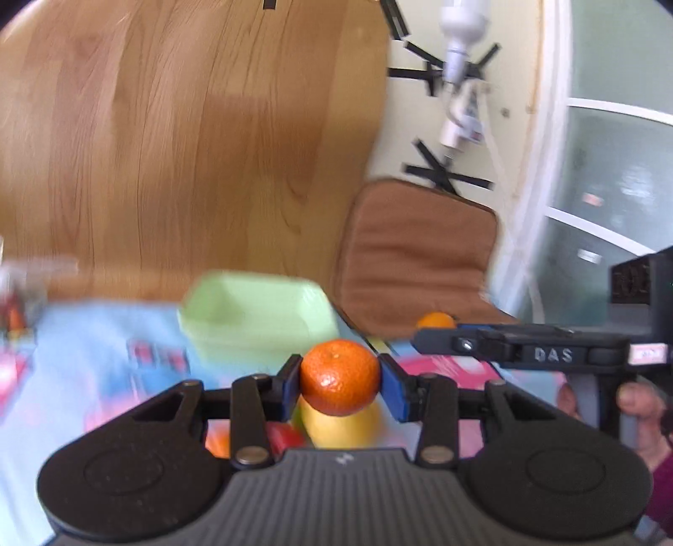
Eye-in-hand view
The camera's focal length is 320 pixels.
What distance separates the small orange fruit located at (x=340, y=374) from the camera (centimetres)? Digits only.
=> 12.3
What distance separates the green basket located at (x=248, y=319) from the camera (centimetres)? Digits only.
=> 43.5
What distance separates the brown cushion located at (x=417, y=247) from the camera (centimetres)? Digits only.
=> 57.5
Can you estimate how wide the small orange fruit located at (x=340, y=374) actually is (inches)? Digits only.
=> 1.3
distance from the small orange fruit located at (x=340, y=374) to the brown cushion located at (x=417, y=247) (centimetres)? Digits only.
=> 48.5
